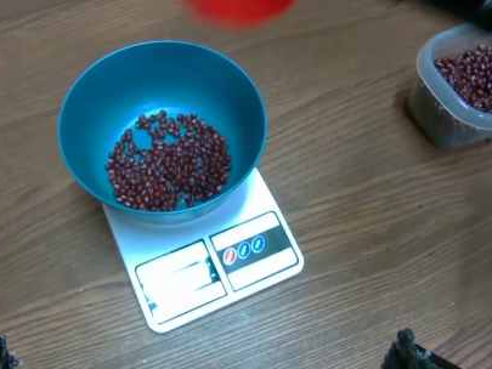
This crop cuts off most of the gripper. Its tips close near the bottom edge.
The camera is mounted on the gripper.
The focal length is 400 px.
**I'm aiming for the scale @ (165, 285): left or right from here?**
left

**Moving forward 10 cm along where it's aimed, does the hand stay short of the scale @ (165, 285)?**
Yep

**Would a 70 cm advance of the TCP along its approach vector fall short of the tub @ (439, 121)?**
Nope

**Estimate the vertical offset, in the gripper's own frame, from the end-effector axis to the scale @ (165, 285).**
You'd move 13.3 cm down.

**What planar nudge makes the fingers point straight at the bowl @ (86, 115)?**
Translate 10.2 cm left and 0.2 cm up.

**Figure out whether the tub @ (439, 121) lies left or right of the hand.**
Should be right.

